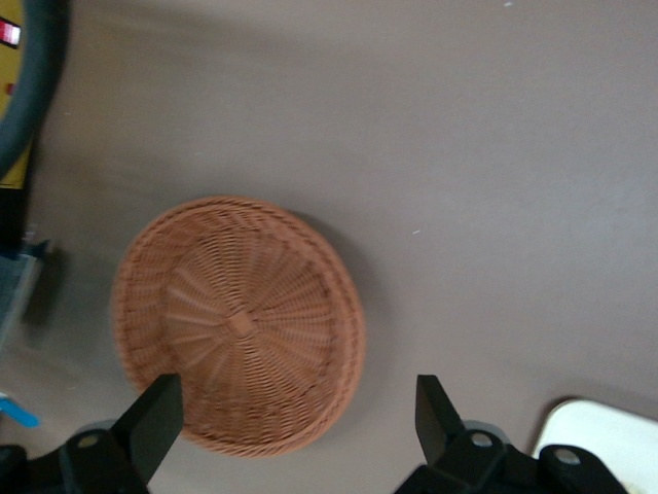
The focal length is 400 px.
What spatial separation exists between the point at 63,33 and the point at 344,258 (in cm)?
43.4

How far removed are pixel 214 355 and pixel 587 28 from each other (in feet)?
1.706

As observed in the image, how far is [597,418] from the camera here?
416 millimetres

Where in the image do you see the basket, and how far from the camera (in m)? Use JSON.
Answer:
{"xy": [243, 324], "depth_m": 0.465}

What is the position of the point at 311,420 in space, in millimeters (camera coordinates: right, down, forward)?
(-23, 183, 433)

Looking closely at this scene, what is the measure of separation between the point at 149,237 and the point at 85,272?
158 mm

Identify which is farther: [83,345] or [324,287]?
[83,345]

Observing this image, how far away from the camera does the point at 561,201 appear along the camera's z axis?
39.5cm

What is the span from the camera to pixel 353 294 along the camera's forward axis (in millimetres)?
394

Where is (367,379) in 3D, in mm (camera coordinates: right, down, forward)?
(41, 147, 463)

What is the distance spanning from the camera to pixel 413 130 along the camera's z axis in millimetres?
414

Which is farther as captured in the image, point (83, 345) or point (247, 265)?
point (83, 345)

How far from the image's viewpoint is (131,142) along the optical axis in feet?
1.580

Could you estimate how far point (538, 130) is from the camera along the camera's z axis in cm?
39.1

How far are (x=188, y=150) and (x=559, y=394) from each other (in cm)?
49.5

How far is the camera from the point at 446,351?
17.31 inches

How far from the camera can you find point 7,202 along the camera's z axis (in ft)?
1.610

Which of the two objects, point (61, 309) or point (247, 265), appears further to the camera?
point (61, 309)

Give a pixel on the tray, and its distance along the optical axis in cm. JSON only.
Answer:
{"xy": [606, 444], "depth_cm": 41.8}
